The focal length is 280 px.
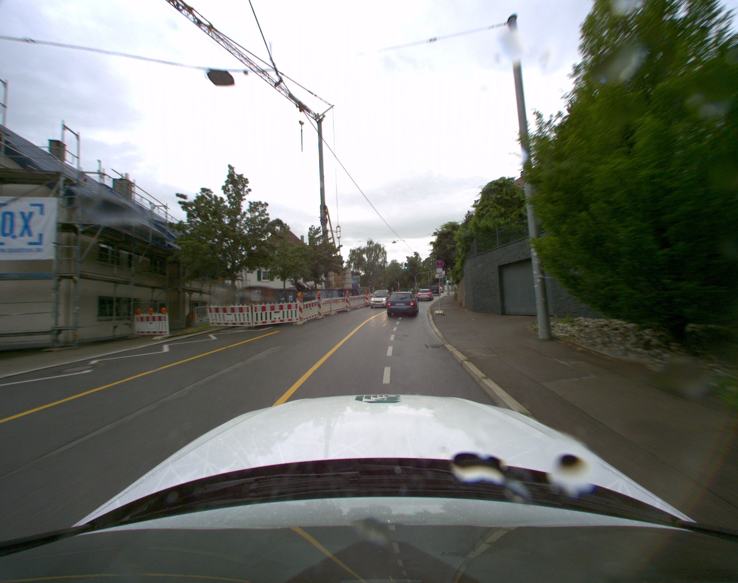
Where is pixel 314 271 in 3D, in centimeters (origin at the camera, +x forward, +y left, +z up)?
(2655, 576, 178)

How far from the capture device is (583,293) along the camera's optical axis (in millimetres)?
5479

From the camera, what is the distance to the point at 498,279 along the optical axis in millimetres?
13015

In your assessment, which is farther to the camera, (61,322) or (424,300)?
(424,300)

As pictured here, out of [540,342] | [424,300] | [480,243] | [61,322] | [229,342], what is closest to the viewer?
[540,342]

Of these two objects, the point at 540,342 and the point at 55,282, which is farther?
the point at 55,282

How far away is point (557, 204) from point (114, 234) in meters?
16.5

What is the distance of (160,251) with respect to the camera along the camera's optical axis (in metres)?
15.7

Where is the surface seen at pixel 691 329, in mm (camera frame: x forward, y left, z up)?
(4605, -5289, -654)

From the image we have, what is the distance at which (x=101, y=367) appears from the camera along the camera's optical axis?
6.15 meters

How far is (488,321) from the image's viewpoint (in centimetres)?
1068

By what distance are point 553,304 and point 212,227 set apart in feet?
47.6

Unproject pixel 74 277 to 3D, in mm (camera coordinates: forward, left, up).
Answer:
(10544, 11437, 470)

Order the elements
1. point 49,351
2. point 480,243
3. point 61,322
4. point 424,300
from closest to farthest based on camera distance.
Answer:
point 49,351 → point 61,322 → point 480,243 → point 424,300

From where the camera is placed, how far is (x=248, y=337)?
32.6 ft

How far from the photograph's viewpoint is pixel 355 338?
8892 mm

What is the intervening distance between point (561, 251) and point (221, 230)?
14.0m

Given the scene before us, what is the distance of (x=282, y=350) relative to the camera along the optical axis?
7305mm

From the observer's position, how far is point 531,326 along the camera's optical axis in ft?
26.9

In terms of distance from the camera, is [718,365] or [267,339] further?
[267,339]

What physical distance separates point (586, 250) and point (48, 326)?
18.9 metres

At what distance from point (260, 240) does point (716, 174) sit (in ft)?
49.8

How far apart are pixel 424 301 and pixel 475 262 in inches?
706
